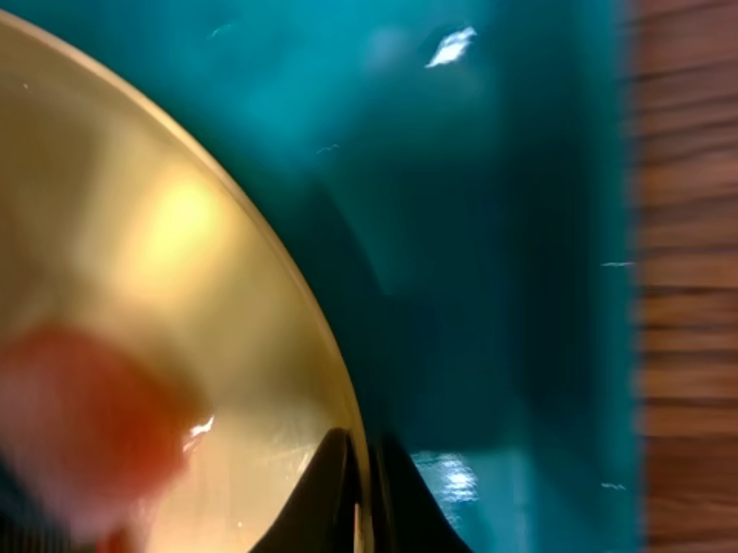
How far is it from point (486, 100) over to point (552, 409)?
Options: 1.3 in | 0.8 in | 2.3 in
2.3 in
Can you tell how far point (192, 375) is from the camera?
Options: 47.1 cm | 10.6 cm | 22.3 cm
10.6 cm
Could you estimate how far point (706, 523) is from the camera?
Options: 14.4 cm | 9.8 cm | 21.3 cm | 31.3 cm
9.8 cm
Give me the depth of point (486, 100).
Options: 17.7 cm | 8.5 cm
8.5 cm
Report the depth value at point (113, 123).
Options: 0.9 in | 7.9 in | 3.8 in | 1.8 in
3.8 in
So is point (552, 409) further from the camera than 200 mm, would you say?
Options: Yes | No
No
